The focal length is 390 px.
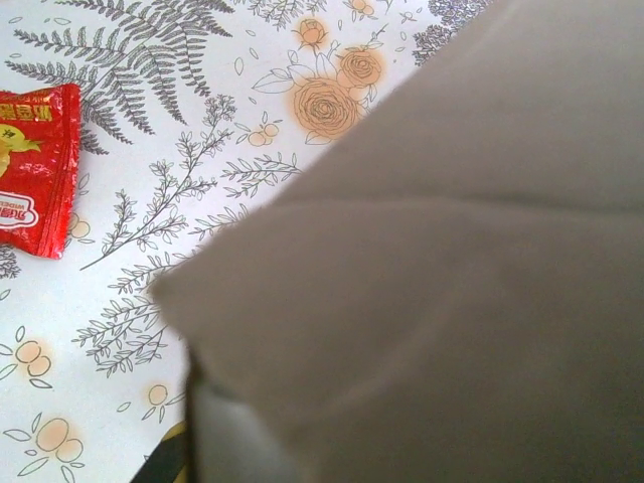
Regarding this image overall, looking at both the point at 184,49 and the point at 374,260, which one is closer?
the point at 374,260

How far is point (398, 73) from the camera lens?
259 mm

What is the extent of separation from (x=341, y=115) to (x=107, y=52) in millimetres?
138

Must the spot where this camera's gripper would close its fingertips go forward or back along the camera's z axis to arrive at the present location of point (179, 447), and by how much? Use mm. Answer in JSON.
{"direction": "back", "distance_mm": 34}

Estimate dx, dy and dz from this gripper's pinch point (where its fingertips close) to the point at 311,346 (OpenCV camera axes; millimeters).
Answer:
(-7, 5, 53)

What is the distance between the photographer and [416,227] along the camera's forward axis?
167mm

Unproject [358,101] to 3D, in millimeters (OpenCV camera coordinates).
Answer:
(21, -89, 246)

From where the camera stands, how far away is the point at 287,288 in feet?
0.53

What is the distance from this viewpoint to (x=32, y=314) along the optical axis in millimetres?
176

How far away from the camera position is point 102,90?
0.21 m

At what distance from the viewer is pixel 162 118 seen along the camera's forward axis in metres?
0.21

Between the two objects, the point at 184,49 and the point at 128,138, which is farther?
the point at 184,49

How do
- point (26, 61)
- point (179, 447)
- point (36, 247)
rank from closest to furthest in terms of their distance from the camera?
point (179, 447) < point (36, 247) < point (26, 61)

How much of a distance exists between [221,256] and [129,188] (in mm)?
63

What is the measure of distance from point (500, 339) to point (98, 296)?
176mm

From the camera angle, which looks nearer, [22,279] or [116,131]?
[22,279]

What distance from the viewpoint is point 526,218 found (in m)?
0.16

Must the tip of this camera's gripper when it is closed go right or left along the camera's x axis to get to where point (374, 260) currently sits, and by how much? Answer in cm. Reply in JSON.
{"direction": "right", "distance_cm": 1.8}

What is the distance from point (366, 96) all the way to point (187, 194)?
0.13 metres

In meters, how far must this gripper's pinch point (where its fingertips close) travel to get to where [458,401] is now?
0.06

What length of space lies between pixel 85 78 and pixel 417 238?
19.7 cm

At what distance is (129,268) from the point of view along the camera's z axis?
0.624 ft

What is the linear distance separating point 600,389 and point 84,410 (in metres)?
0.20

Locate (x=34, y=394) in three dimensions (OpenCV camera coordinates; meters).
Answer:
(-0.126, 0.066, 0.168)

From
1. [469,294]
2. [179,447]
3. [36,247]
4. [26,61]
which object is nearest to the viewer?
[179,447]

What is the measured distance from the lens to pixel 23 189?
178 mm

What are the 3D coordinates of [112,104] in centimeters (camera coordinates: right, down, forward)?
(-11.6, -7.5, 21.1)
